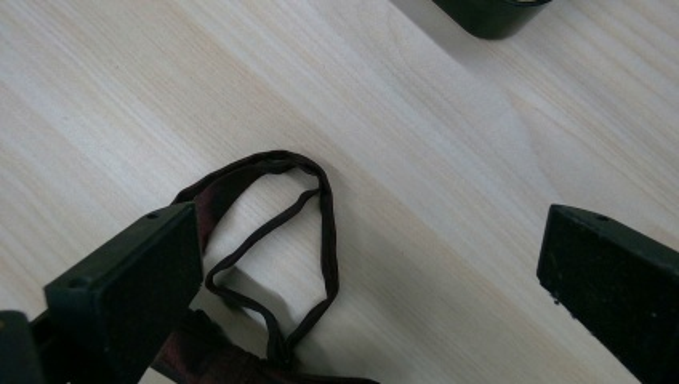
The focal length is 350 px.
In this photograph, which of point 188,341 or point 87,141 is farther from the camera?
point 87,141

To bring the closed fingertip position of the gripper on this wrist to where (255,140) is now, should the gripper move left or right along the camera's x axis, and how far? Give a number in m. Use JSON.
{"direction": "left", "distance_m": 0.047}

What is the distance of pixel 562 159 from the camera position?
0.15 m

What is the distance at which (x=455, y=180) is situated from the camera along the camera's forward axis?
0.15m

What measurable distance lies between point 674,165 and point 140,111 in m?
0.24

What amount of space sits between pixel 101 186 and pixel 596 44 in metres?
0.23

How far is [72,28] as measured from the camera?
0.533ft

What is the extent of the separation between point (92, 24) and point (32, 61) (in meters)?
0.03

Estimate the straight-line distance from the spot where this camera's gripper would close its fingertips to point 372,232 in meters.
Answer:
0.04

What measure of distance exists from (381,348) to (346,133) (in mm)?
96

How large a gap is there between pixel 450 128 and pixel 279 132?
77mm

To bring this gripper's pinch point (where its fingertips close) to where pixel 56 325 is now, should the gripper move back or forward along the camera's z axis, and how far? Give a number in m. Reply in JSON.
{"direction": "back", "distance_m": 0.056}

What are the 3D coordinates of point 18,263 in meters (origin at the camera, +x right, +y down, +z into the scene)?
(-0.146, 0.033, 0.158)

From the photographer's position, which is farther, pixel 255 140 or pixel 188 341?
pixel 255 140

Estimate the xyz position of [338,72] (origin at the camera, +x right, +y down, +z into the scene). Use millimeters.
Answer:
(0, -54, 158)

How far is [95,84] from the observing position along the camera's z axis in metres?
0.16

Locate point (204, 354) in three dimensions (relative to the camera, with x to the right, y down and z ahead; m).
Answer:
(-0.052, 0.063, 0.134)

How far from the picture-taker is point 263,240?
0.16m

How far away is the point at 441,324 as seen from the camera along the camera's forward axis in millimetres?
153

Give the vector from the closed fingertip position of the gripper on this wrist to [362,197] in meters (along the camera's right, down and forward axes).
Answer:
(0.002, -0.004, 0.043)

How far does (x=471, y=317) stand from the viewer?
0.15 metres

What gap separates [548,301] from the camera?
152 millimetres

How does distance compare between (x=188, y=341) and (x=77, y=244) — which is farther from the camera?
(x=77, y=244)

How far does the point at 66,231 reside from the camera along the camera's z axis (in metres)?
0.16

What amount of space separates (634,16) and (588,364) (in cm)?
15.6
